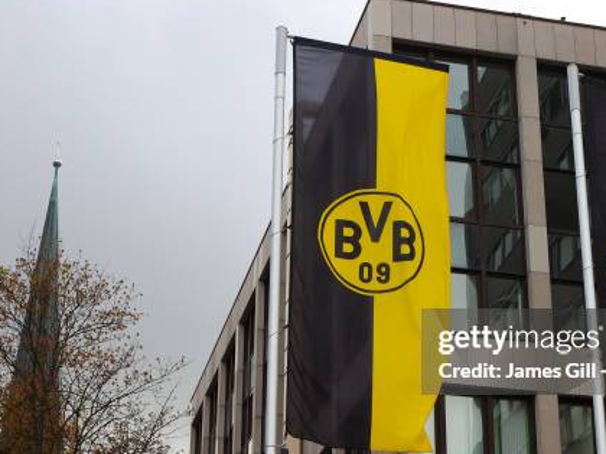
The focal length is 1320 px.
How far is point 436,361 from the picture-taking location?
1814 centimetres

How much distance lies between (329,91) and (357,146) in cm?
88

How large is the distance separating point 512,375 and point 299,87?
677 inches

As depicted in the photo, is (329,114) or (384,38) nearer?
(329,114)

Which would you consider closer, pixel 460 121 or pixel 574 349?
pixel 574 349

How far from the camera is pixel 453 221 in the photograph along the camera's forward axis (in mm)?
35968

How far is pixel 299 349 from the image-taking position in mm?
17620

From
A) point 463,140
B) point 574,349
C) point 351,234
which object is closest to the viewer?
point 351,234

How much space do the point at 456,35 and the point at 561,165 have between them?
4816mm

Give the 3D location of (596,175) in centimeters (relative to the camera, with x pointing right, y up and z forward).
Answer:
(470, 83, 2108)

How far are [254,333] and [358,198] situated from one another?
35.9 m

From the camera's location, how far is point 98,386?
115 feet

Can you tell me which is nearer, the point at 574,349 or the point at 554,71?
the point at 574,349

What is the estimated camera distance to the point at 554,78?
127 ft

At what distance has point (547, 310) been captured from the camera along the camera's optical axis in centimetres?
3497

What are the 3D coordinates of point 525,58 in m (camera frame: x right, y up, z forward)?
(6.46, 4.89, 38.28)

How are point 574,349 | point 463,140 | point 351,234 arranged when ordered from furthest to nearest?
point 463,140 → point 574,349 → point 351,234

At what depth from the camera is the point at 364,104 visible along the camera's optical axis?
1924 cm

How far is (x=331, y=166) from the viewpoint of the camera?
18.6m

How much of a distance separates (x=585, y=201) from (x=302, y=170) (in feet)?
17.1

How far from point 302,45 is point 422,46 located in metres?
19.1

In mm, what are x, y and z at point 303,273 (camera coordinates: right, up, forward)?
(10, -623, 17842)

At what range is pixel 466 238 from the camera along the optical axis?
36.0 metres
